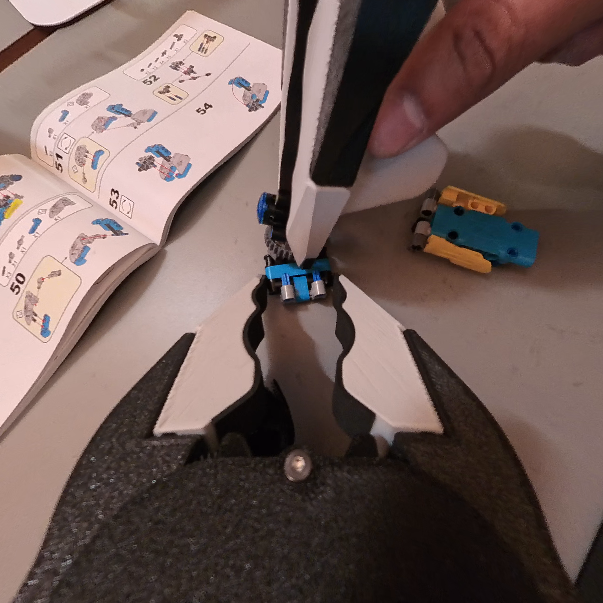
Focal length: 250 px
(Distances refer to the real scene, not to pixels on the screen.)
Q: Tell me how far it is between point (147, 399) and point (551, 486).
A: 7.3 in.
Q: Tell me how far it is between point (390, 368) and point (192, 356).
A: 2.5 in.
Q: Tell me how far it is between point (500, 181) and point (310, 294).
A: 5.8 in.
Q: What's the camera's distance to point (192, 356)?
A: 3.2 in.
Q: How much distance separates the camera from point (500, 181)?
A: 6.6 in.
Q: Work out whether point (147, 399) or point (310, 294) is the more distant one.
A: Point (310, 294).
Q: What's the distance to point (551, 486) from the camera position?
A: 4.9 in.
